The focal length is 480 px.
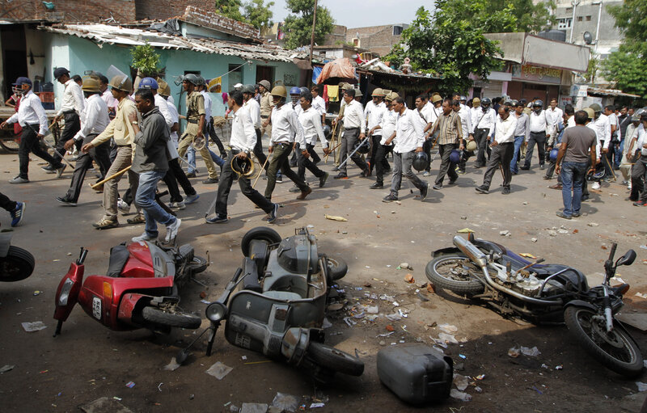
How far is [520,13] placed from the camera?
1635 inches

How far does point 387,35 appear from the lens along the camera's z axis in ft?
139

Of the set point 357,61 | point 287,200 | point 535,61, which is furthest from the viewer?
point 535,61

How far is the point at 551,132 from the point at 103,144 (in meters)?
11.6

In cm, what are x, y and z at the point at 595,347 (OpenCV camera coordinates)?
(205, 106, 364)

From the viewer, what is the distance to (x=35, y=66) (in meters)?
15.0

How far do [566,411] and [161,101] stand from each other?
7302 mm

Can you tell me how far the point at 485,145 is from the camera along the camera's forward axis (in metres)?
13.5

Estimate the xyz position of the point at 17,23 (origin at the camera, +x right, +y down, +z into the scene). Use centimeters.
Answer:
(-854, -512, 1349)

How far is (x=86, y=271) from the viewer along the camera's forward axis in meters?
5.10

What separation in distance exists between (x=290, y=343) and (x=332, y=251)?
2.91m

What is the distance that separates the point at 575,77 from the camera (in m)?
30.6

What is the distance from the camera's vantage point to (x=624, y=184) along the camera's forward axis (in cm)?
1194

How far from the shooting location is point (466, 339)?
4.15m

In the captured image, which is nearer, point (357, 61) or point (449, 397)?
point (449, 397)

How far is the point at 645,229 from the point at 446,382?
6.57 metres

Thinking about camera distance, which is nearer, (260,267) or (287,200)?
(260,267)

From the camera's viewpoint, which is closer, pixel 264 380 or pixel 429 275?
pixel 264 380

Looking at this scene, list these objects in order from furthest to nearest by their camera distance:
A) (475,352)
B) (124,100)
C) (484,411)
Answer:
(124,100) > (475,352) > (484,411)

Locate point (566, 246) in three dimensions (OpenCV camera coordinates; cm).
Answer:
(342, 56, 680)

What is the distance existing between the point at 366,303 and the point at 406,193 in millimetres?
5333

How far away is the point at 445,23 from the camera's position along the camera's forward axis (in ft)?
56.1

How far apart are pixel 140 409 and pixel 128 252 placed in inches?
55.0
